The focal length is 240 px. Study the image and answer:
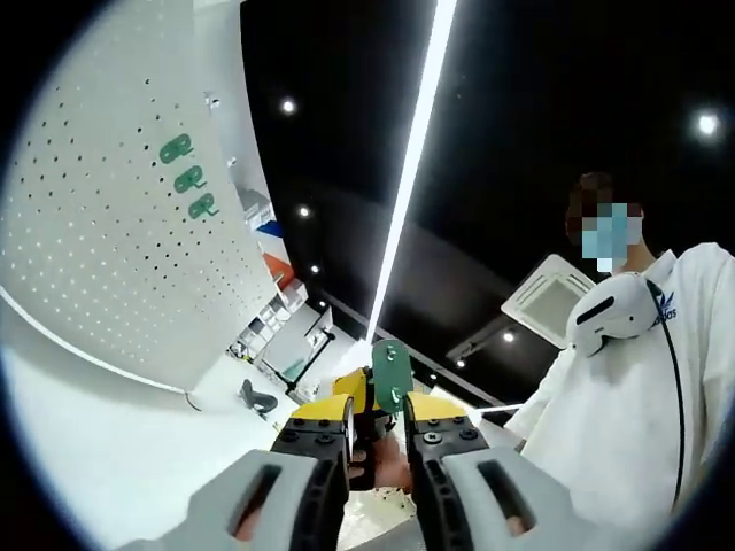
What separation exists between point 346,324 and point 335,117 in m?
4.667

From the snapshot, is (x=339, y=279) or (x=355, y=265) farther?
(x=339, y=279)

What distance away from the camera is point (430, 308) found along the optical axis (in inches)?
150.29

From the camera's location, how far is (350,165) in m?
2.679

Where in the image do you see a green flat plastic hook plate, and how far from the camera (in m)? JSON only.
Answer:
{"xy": [391, 374], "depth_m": 0.132}

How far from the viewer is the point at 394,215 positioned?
7.335ft

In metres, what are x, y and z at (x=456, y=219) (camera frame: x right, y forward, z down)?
(0.892, 2.439, -0.661)

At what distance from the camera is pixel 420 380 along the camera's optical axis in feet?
18.060

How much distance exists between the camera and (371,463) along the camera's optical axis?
0.707 ft

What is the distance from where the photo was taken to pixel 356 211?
3.204 m

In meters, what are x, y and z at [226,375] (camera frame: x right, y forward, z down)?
(-0.659, 0.892, 0.425)

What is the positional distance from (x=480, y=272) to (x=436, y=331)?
174.2 centimetres

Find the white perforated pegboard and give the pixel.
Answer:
(115, 230)

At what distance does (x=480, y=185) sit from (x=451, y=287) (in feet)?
5.167

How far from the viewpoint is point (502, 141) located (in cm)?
157.0

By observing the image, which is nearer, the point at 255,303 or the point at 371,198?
the point at 255,303

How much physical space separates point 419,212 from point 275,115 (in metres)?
2.317

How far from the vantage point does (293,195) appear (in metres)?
3.615

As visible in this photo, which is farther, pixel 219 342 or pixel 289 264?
pixel 289 264
